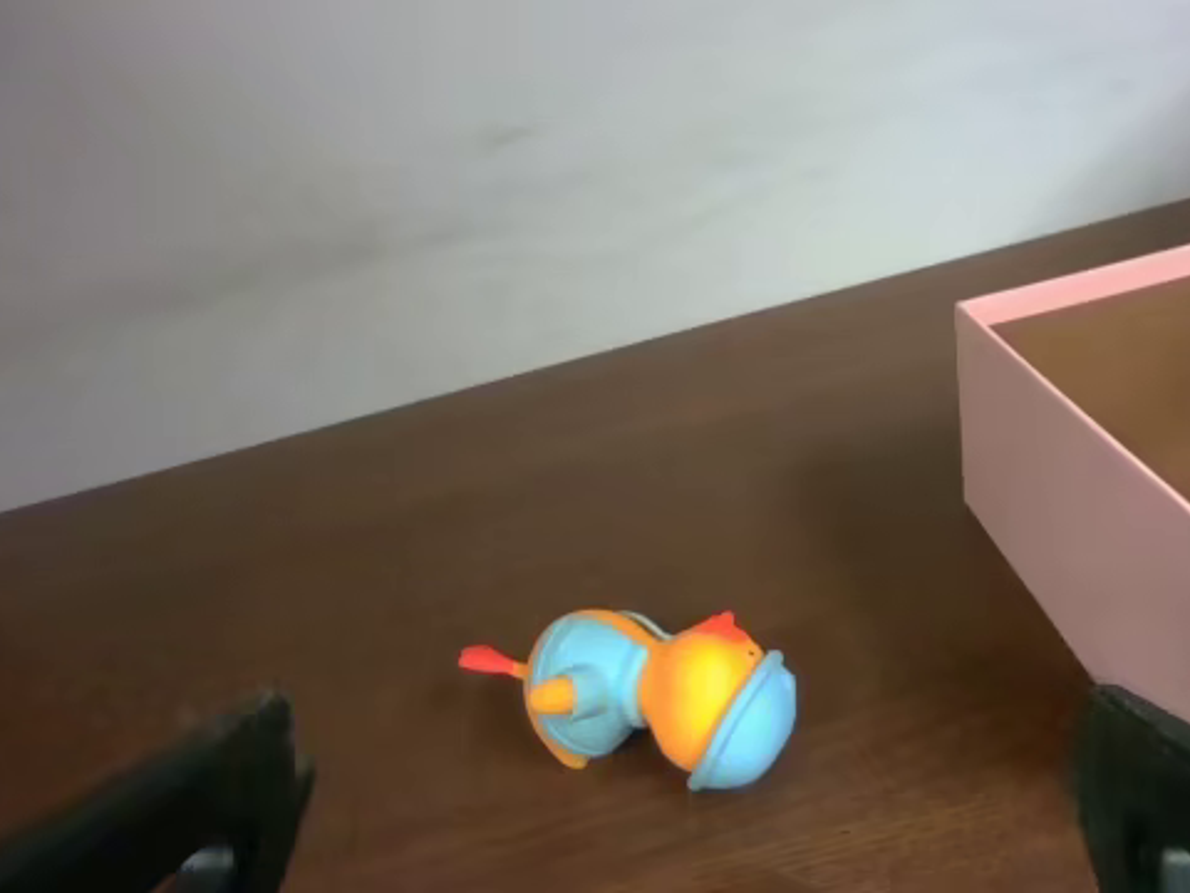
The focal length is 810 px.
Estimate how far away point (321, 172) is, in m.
0.545
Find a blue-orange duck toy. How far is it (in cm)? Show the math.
Pixel: (618, 678)
Opposite edges: (525, 697), (793, 703)
Size in the image = sqrt((793 - 525)^2 + (703 - 697)^2) = 268 px
Physical size ≈ 9.3 cm
Depth = focal length * physical size / size in the image = 810 * 9.3 / 268 = 28.1 cm
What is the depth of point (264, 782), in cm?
8.7
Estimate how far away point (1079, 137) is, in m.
0.600
